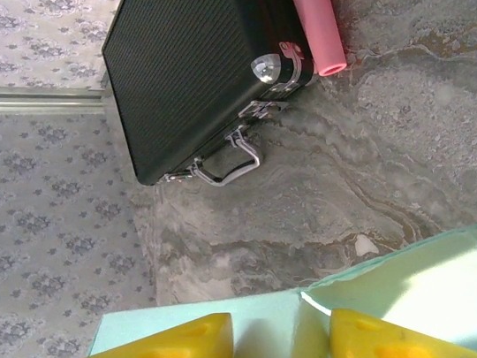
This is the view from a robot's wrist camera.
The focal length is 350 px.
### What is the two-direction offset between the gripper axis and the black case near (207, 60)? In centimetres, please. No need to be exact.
left: 6, then up: 5

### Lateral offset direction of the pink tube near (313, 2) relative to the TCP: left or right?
right

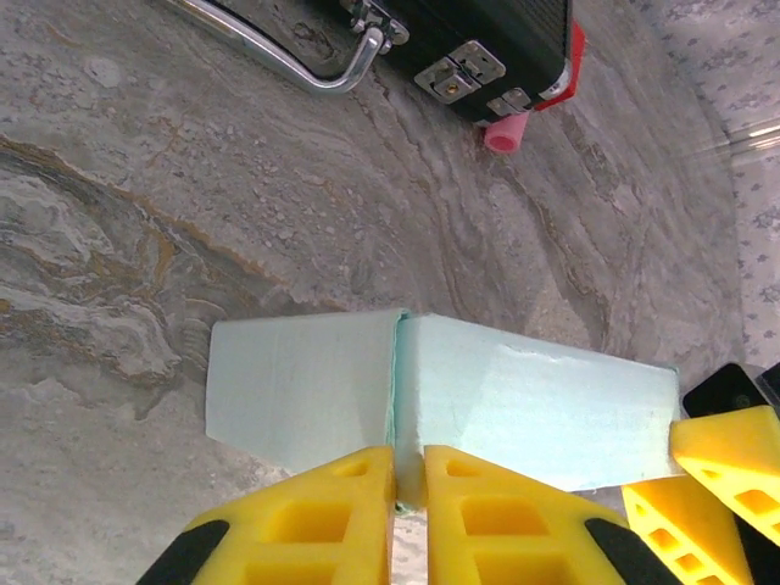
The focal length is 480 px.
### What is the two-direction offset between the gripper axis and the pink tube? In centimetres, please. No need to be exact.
right: 6, then up: 3

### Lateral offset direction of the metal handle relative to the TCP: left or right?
left

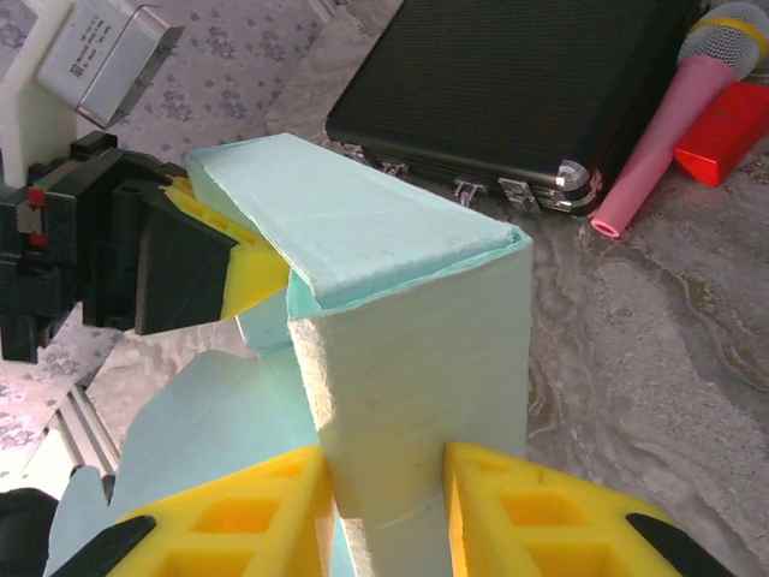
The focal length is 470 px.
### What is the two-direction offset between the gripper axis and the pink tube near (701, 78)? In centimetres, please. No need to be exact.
right: 22, then up: 7

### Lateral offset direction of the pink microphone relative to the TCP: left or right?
right

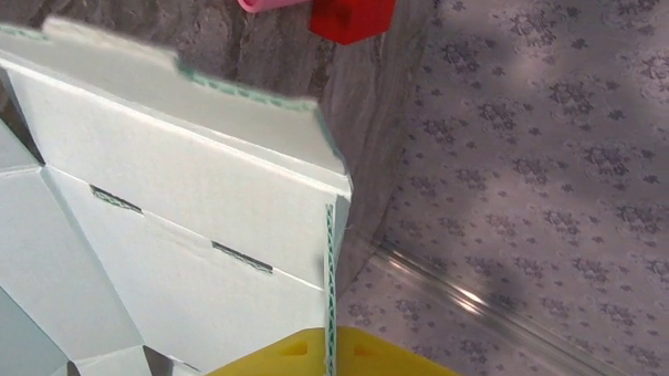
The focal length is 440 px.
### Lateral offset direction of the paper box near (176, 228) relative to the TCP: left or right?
left

